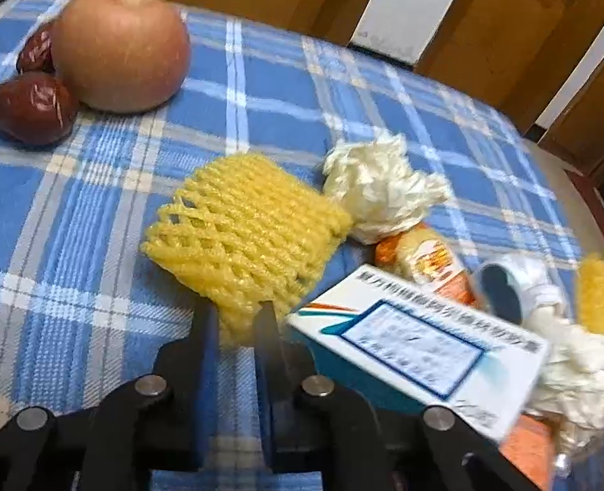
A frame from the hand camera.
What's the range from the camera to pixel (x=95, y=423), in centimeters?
Its depth is about 6.2 cm.
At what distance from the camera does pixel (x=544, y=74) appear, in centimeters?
The camera is 179.8 cm from pixel (x=544, y=74).
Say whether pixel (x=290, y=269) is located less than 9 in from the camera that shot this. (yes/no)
Yes
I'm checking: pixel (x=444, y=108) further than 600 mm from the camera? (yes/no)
No
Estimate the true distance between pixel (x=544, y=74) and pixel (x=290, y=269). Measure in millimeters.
About 2403 mm, straight-line.
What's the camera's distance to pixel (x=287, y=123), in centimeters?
Maybe 23.2 cm.
